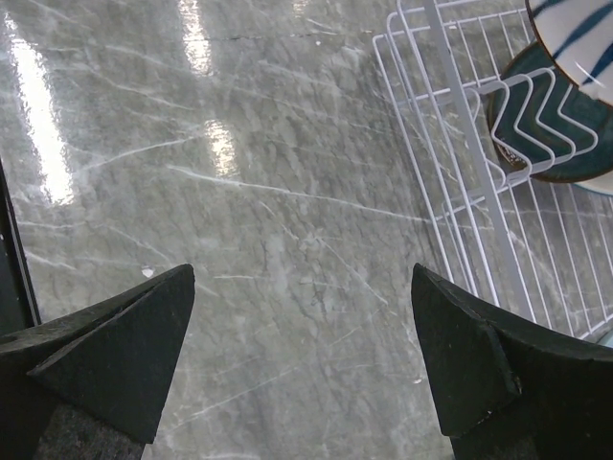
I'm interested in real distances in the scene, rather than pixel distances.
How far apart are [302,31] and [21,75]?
0.219 m

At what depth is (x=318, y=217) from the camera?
332mm

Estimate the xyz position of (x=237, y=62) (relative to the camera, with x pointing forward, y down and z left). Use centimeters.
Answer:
(31.3, -13.8, 6.4)

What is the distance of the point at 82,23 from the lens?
0.275 metres

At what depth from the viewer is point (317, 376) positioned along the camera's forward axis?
32.5cm

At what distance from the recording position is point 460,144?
0.391 meters

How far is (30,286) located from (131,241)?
70 mm

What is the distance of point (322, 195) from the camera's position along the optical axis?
0.334m

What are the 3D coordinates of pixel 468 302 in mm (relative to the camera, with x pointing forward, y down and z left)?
(103, 20, -42)

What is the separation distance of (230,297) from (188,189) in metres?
0.092

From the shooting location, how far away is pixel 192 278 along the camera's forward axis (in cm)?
14.8

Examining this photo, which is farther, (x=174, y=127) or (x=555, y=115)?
(x=555, y=115)

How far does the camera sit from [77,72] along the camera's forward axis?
0.892 feet

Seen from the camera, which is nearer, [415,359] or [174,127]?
[174,127]

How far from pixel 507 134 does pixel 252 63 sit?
260 mm

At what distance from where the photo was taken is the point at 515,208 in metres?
0.414

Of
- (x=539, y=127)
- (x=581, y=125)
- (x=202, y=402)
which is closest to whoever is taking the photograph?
(x=202, y=402)
